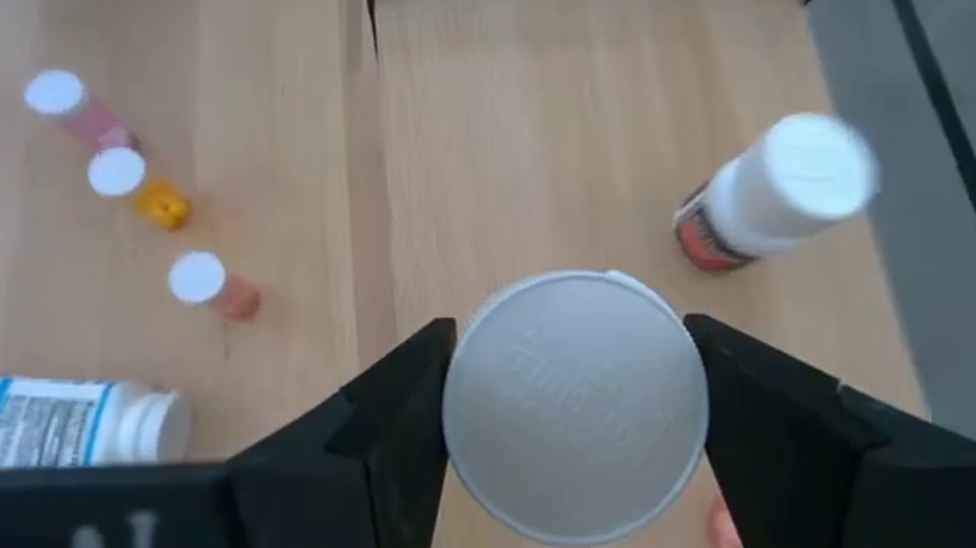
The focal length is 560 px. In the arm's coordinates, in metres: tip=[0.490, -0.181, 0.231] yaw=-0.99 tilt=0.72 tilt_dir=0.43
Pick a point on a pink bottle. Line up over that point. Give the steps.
Pink bottle: pixel (57, 98)
Spot straight below the gripper: (572, 349)
Error right in the image ≈ -0.230 m
Error up in the image ≈ 0.151 m
Image right, in the arm's axes = (cos(yaw), sin(yaw)) = (cos(-0.99), sin(-0.99)) = (0.549, -0.836)
Image up, in the arm's axes = (-sin(yaw), cos(yaw)) = (0.836, 0.549)
Move = error right × image right + error up × image up = -0.230 × (0.549, -0.836) + 0.151 × (0.836, 0.549) = (0.000, 0.275) m
Goal = tip + move = (0.490, -0.181) + (0.000, 0.275) = (0.490, 0.094) m
Distance to move = √(0.000² + 0.275²) = 0.275 m
Lined up to begin with (within 0.02 m)? 0.275 ≥ 0.02, so no
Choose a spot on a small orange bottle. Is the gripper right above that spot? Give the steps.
Small orange bottle: pixel (118, 176)
Spot straight below the gripper: (572, 349)
Error right in the image ≈ -0.193 m
Error up in the image ≈ 0.110 m
Image right, in the arm's axes = (cos(yaw), sin(yaw)) = (cos(-0.99), sin(-0.99)) = (0.549, -0.836)
Image up, in the arm's axes = (-sin(yaw), cos(yaw)) = (0.836, 0.549)
Move = error right × image right + error up × image up = -0.193 × (0.549, -0.836) + 0.110 × (0.836, 0.549) = (-0.014, 0.222) m
Goal = tip + move = (0.490, -0.181) + (-0.014, 0.222) = (0.476, 0.041) m
Distance to move = √((-0.014)² + 0.222²) = 0.222 m
Lined up (within 0.02 m)? 0.222 ≥ 0.02, so no
